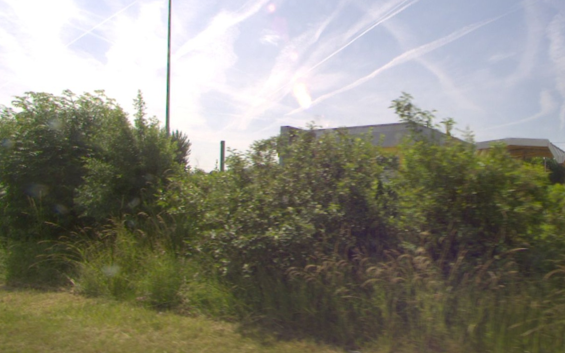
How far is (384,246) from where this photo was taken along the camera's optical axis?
664 centimetres

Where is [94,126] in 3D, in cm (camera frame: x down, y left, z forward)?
(-110, 427, 1230)

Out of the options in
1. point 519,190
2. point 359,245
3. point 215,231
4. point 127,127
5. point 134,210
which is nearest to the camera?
point 519,190

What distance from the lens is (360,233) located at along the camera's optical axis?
7.15 metres

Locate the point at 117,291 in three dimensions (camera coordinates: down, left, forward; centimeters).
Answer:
(177, 258, 831)

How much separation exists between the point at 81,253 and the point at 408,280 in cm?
684

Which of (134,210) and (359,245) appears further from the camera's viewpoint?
(134,210)

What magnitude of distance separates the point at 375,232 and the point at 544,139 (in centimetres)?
1956

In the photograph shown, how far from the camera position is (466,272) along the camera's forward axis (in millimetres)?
5187

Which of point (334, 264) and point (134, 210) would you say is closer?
point (334, 264)

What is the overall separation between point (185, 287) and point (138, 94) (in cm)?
467

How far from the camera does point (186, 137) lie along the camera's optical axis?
2295 inches

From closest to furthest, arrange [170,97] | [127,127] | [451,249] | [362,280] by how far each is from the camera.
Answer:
[451,249] < [362,280] < [127,127] < [170,97]

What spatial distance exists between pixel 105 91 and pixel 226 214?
22.7 feet

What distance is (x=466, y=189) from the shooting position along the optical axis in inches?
218

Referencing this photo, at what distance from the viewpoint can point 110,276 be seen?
8.70 metres

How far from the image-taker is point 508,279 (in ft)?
17.2

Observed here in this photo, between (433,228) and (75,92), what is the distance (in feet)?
30.4

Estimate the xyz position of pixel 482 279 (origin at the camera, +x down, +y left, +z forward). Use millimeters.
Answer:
(1100, -2225, 5190)

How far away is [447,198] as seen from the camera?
5709mm

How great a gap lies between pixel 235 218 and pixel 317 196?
4.05 ft

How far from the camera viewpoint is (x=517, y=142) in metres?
23.4

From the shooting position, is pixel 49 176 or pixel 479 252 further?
pixel 49 176
